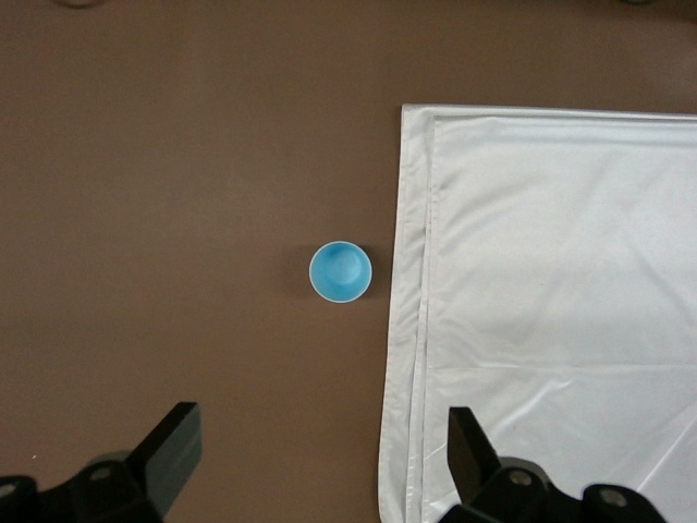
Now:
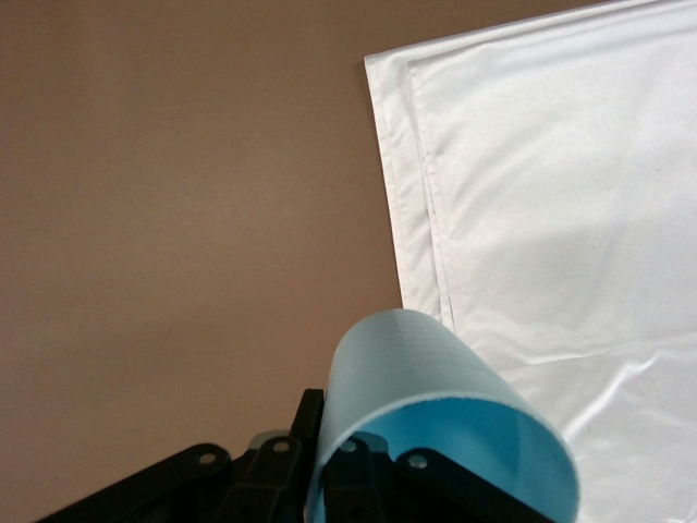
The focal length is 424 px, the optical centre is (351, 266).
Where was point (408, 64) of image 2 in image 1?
[434, 117]
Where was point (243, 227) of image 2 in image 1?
[278, 209]
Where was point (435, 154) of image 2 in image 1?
[439, 187]
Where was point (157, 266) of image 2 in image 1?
[199, 225]
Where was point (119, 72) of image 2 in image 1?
[210, 68]
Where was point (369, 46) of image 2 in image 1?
[408, 97]
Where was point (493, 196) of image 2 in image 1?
[476, 229]
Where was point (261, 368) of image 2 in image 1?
[265, 327]
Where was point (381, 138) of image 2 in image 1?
[402, 167]
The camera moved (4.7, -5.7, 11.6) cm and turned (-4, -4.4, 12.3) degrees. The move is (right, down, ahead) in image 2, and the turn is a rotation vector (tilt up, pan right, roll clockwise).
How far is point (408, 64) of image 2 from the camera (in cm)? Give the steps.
Same point in image 1: (434, 117)
Lens distortion: small
Without the rotation = (434, 117) rotated by (4, 4.4, -12.3) degrees = (432, 62)
Disparity in x = 432 - 408 = 24 px
Pixels from centre = 432 - 351 = 81 px
Depth = (focal length * move right - pixels from centre * move ahead) / disparity = (424 * 4.7 - 81 * 11.6) / 24 = (1992.8 - 939.6) / 24 = 1053.2 / 24 = 43.9 cm
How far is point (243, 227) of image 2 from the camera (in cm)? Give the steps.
Same point in image 1: (278, 209)
Lens distortion: small
Without the rotation = (278, 209) rotated by (4, 4.4, -12.3) degrees = (297, 193)
Disparity in x = 297 - 243 = 54 px
Pixels from centre = 297 - 351 = -54 px
Depth = (focal length * move right - pixels from centre * move ahead) / disparity = (424 * 4.7 - (-54) * 11.6) / 54 = (1992.8 - (-626.4)) / 54 = 2619.2 / 54 = 48.5 cm
